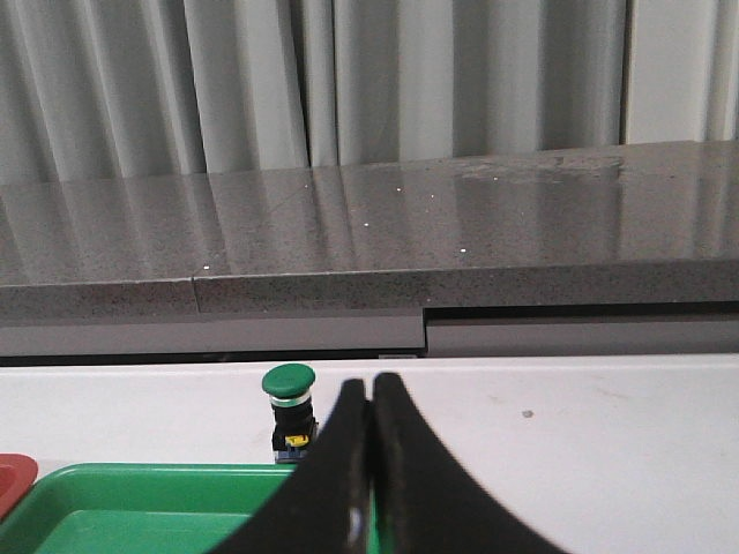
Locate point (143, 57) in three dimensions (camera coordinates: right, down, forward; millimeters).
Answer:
(-399, -371, 1031)

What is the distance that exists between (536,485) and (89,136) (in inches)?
41.67

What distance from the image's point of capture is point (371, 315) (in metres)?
0.569

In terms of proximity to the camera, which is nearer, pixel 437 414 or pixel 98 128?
pixel 437 414

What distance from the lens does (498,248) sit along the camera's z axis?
1.861ft

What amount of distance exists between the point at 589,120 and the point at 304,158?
527 mm

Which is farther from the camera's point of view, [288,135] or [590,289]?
[288,135]

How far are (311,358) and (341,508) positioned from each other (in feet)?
1.755

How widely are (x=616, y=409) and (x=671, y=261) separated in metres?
0.138

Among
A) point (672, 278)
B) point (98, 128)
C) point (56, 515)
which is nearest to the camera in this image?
point (56, 515)

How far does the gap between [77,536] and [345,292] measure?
0.283 metres

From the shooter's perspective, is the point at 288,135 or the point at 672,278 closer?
the point at 672,278

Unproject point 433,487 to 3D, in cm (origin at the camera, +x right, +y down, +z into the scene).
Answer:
(0.9, 2.9, 7.3)

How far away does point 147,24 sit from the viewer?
1.004m

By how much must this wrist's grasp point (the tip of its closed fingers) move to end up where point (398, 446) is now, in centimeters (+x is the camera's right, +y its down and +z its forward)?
(0.2, -0.5, -3.2)

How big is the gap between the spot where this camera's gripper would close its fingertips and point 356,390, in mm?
15

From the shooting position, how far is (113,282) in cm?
57.2

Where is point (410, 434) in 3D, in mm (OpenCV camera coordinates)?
(7, 26, 87)

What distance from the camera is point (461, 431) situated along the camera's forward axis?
45.7 cm

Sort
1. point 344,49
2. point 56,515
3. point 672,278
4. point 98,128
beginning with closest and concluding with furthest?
point 56,515, point 672,278, point 344,49, point 98,128

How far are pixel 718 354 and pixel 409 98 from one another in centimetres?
66.3

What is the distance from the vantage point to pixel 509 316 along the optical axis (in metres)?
0.565

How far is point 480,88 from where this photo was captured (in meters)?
1.015

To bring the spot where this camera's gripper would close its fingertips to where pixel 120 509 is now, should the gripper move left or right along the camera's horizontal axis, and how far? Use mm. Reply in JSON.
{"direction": "left", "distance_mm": 176}

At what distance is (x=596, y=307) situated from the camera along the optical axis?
54.7cm

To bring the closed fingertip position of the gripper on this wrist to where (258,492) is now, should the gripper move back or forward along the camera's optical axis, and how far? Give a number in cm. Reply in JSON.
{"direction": "forward", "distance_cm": 27.4}

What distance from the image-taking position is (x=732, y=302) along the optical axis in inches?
20.38
